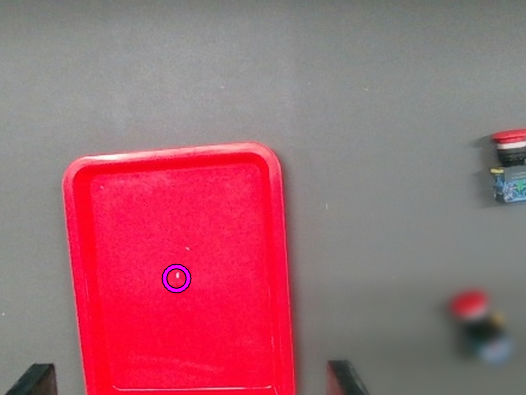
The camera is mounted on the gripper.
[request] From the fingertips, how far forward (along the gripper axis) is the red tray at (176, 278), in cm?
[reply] 41.7
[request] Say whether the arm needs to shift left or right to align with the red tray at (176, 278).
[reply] left
